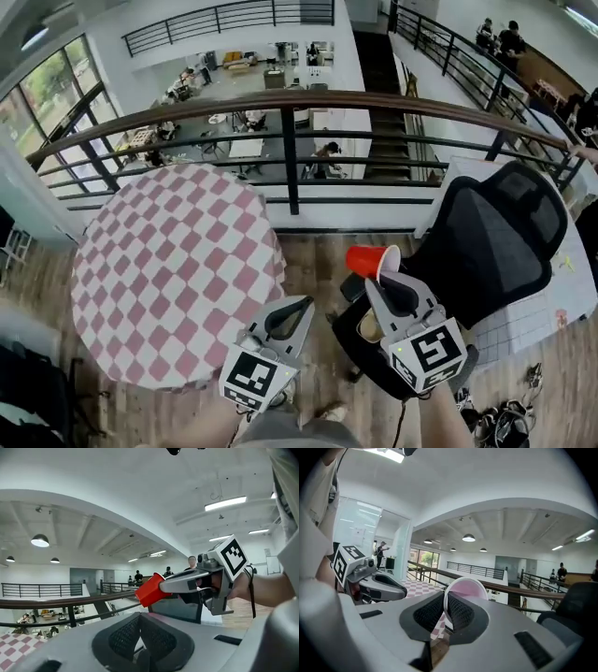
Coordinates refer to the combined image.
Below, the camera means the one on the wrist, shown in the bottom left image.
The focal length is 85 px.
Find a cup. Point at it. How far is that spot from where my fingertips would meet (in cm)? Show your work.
Where the fingertips would meet: at (145, 610), depth ≈ 11.0 cm
Cup: at (150, 590), depth ≈ 19.8 cm
Forward = object depth - fingertip depth = 19.8 - 11.0 = 8.8 cm
Right of the fingertips ≈ 1.7 cm
Down from the fingertips ≈ -0.7 cm
Total distance = √(forward² + right² + down²) = √(8.8² + 1.7² + (-0.7)²) = 9.0 cm
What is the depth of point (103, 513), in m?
1.089
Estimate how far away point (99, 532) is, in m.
4.122
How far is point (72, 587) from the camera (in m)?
5.494
